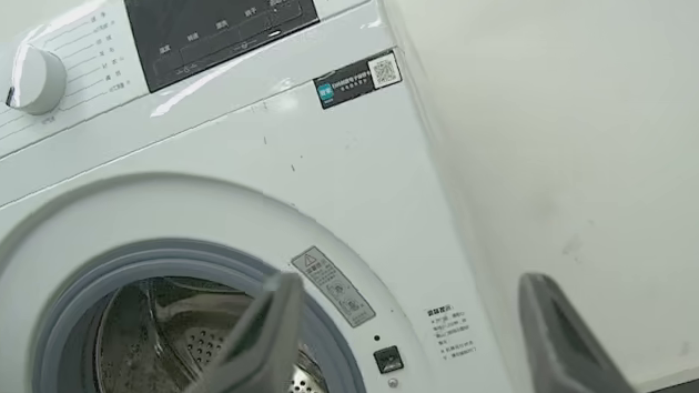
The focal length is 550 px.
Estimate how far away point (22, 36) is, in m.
0.46
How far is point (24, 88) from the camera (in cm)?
44.1
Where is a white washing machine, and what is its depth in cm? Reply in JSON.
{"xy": [170, 149], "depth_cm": 44.8}
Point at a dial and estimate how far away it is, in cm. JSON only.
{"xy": [37, 68], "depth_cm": 44.0}
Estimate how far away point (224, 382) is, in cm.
8.3
